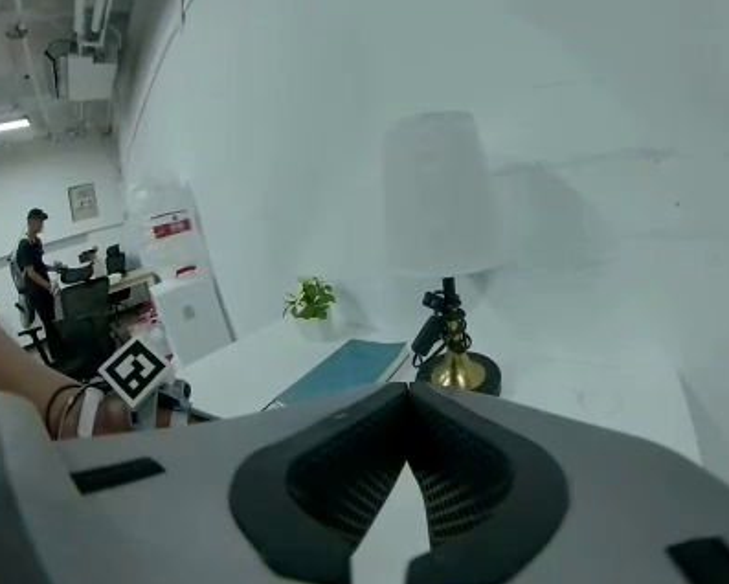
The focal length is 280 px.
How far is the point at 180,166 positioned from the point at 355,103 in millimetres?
1353

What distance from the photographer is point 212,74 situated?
2.748 feet

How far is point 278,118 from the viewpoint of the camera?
2.103ft

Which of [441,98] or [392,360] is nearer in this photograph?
[441,98]

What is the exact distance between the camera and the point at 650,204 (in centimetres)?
22.5

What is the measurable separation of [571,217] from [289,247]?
2.280 ft

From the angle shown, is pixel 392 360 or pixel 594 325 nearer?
pixel 594 325

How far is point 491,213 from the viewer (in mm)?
273

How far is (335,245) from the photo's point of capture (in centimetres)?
64.7

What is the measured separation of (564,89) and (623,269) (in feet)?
0.86

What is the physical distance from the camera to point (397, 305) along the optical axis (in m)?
0.58

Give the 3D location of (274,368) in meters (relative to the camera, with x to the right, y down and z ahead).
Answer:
(-0.192, 0.163, 0.595)

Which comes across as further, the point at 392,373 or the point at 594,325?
the point at 392,373

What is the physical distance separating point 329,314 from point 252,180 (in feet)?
1.69

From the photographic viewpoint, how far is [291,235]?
2.497 feet

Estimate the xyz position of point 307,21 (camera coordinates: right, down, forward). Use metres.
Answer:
(-0.164, -0.617, 0.469)

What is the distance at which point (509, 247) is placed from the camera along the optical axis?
14.94 inches

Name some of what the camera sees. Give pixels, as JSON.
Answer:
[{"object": "person", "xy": [32, 250]}]
